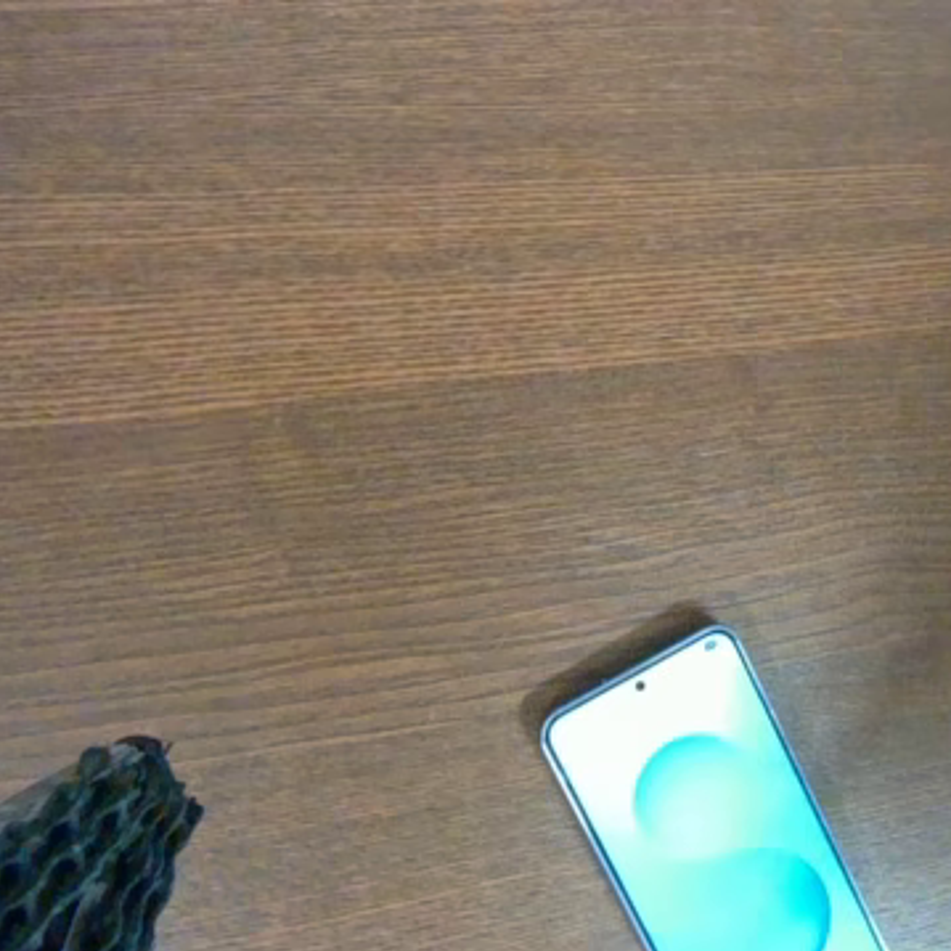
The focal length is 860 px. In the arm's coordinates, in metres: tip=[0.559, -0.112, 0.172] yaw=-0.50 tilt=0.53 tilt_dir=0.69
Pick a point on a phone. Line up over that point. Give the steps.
Phone: at (668, 750)
Where the gripper would land: (466, 606)
Error right in the picture ≈ 0.063 m
Error up in the picture ≈ -0.045 m
Picture right, in the arm's axes = (cos(yaw), sin(yaw)) = (cos(-0.50), sin(-0.50)) = (0.878, -0.479)
Picture up, in the arm's axes = (-sin(yaw), cos(yaw)) = (0.479, 0.878)
Move = error right × picture right + error up × picture up = 0.063 × (0.878, -0.479) + (-0.045) × (0.479, 0.878) = (0.034, -0.070) m
New position = tip + move = (0.559, -0.112) + (0.034, -0.070) = (0.593, -0.182) m
Length of the move = √(0.034² + (-0.070)²) = 0.078 m
Lined up already (within 0.02 m)? 0.078 ≥ 0.02, so no
